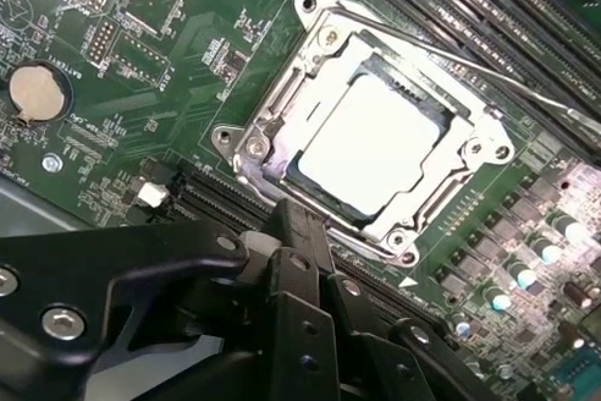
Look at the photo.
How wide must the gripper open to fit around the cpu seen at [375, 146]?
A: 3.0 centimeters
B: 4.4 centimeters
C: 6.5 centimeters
B: 4.4 centimeters
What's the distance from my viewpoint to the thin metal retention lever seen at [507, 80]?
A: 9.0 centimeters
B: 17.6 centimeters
B: 17.6 centimeters
